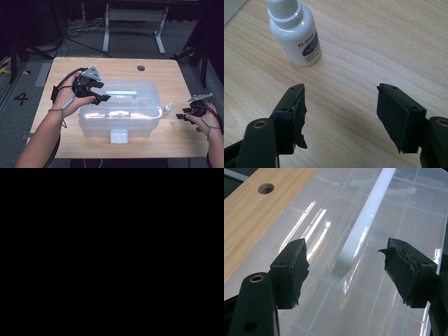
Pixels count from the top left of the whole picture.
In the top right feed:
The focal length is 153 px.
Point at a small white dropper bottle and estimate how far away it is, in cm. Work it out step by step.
Location: (296, 33)
Edge pixels: (274, 36), (315, 27)
Apparent size = √((315 − 274)² + (36 − 27)²) = 42 px
Real size ≈ 2.9 cm
Depth = focal length × real size / apparent size = 153 × 2.9 / 42 = 10.6 cm
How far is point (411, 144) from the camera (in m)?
0.069
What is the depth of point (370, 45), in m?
0.148
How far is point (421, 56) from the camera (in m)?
0.143
